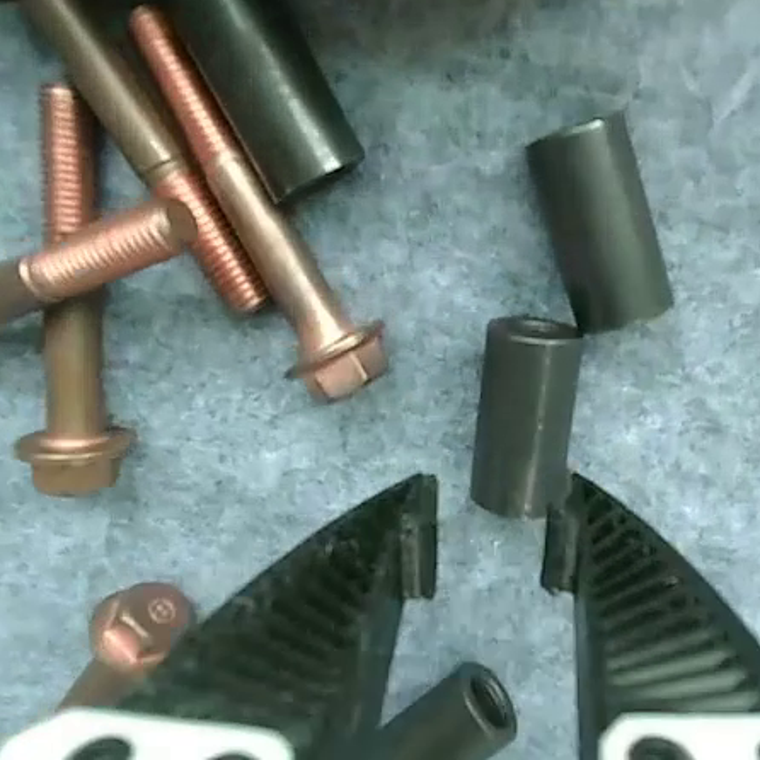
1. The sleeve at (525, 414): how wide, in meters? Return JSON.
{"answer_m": 0.017}
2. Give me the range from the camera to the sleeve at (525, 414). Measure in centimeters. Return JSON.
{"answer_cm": 13.4}
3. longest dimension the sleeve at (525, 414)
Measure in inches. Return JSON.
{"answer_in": 1.4}
